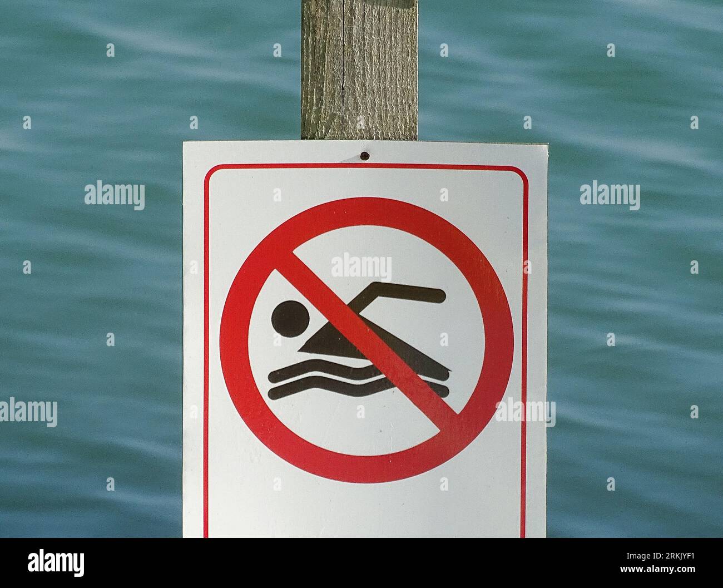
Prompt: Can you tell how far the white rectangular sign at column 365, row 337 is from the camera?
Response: 1.028 m.

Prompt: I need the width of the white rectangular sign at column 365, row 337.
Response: 0.300 m.

